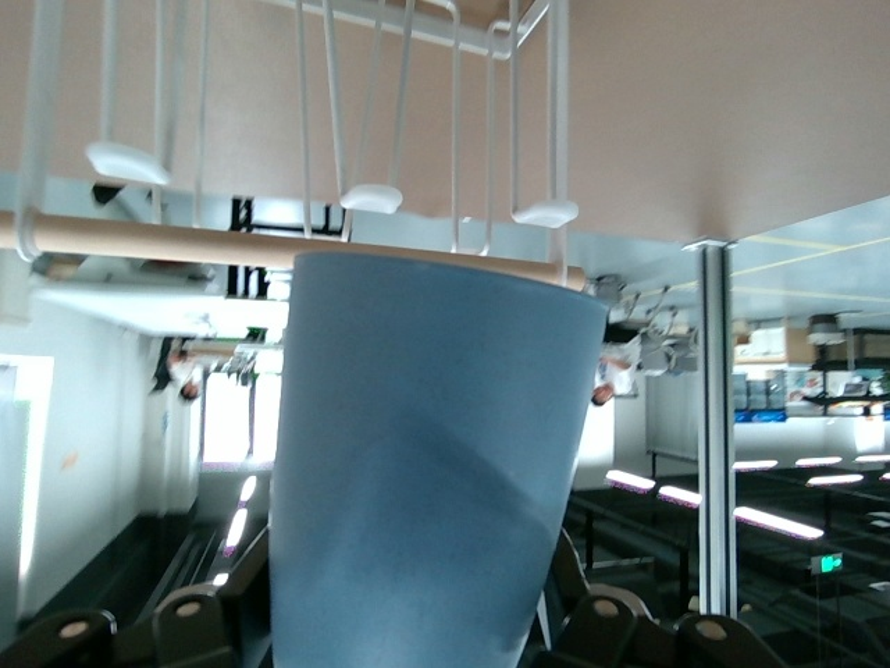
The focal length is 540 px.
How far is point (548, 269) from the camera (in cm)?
26.4
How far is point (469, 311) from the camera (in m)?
0.097
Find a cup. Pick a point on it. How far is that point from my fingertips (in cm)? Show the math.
Where the fingertips would meet: pixel (415, 544), depth ≈ 16.4 cm
Cup: pixel (417, 473), depth ≈ 10.1 cm
Ahead = object depth - fingertip depth = 10.1 - 16.4 = -6.3 cm
Right of the fingertips ≈ 0.4 cm
Down from the fingertips ≈ -3.7 cm
Total distance = √(ahead² + right² + down²) = √((-6.3)² + 0.4² + (-3.7)²) = 7.3 cm
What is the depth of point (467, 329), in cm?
9.7
